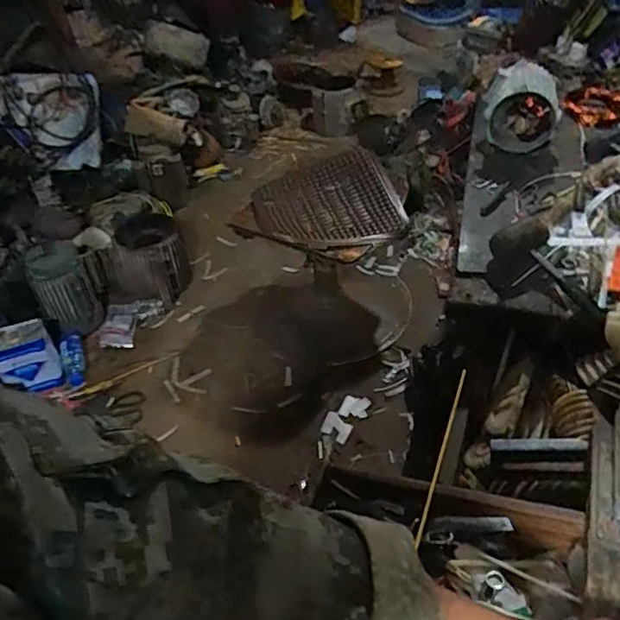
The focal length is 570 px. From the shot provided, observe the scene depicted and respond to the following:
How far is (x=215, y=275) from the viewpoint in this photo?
2327mm

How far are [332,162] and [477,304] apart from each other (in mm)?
983

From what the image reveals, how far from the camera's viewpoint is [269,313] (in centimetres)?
211.1

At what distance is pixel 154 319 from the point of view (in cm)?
212.6

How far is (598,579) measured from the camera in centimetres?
52.2

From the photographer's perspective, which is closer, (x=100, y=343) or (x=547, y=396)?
(x=547, y=396)

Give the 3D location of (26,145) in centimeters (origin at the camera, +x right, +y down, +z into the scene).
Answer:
(-121.3, -70.3, 243.4)

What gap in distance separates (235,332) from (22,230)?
911mm

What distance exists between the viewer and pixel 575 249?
3.701 ft

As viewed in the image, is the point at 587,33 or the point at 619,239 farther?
the point at 587,33

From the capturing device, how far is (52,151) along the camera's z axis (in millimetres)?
2549

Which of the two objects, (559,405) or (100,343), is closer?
(559,405)

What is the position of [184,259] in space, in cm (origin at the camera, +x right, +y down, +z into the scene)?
(-46.7, -18.8, 211.5)

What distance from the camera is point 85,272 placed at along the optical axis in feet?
6.715

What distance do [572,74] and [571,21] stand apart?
0.217 meters

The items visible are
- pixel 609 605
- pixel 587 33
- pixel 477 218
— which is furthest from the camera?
pixel 587 33

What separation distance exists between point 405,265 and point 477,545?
5.328 ft

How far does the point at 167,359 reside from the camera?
1.980m

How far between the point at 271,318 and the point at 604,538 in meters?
1.626

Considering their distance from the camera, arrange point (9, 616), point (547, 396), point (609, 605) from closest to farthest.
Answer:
point (9, 616)
point (609, 605)
point (547, 396)

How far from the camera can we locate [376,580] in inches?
13.52

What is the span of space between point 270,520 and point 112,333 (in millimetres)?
1851

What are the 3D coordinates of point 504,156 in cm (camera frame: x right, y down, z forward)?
(50.2, -39.5, 146.9)
